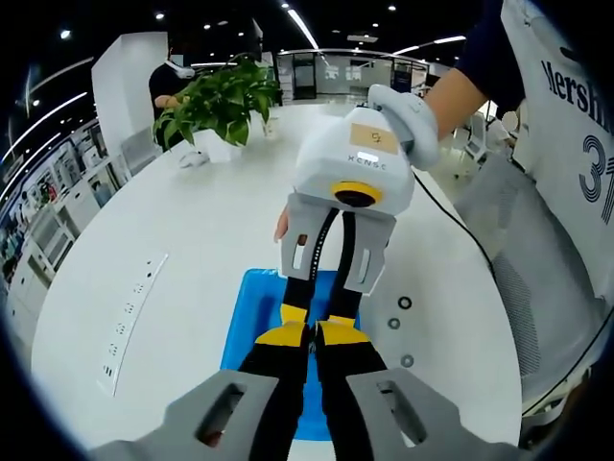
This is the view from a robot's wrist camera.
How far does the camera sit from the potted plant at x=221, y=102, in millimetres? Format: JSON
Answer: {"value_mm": 410}
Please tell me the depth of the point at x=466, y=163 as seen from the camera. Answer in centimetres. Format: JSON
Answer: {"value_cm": 214.0}
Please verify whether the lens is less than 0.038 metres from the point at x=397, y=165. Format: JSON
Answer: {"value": false}
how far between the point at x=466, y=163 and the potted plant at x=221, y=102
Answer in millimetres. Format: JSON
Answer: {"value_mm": 3073}
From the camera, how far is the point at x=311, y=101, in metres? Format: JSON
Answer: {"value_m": 5.344}
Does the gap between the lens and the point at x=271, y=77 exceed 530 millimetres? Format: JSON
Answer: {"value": true}
